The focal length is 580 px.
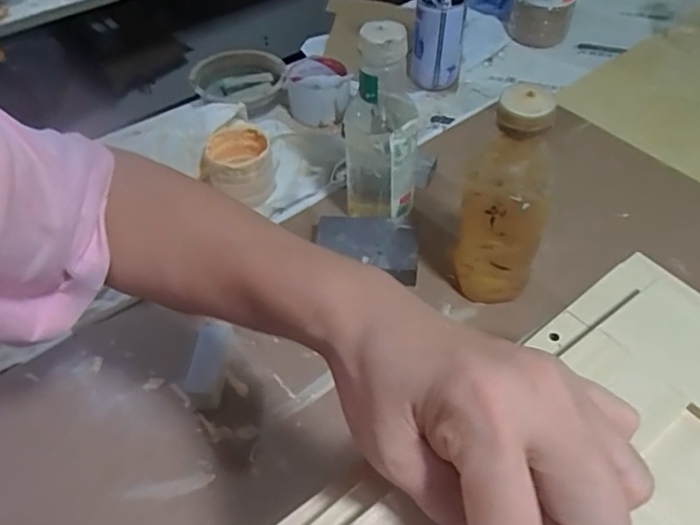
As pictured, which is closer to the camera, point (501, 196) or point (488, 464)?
point (488, 464)

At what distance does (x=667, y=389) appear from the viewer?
0.834 feet

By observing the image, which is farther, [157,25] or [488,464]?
[157,25]

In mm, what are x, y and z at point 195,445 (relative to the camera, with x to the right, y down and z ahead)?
(-123, 146, 463)

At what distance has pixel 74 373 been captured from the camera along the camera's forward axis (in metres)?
0.504

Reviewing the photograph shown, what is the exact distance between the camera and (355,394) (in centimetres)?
21.2

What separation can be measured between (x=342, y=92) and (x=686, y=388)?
0.590 meters

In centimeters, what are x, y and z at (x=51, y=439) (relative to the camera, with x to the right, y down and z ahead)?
(-23.8, 14.2, 46.3)

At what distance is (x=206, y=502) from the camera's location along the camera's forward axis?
0.433 m

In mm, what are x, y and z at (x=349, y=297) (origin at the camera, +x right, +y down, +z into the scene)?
(0, 14, 232)

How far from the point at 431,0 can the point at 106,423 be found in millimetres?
615

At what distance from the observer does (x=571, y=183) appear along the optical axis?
658 mm

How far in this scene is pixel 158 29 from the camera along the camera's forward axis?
123.5 centimetres

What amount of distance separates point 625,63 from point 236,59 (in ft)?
1.827

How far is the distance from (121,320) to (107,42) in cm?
79.9

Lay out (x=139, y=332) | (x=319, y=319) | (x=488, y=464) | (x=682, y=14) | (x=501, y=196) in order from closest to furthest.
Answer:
(x=488, y=464)
(x=319, y=319)
(x=501, y=196)
(x=139, y=332)
(x=682, y=14)

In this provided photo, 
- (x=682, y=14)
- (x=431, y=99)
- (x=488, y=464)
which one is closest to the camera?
(x=488, y=464)

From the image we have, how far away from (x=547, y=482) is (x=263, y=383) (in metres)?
0.346

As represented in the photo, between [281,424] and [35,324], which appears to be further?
[281,424]

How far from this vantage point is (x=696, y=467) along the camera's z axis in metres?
0.239

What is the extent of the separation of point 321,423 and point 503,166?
0.814ft

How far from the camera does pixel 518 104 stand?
0.402 m

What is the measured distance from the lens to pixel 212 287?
0.288 meters
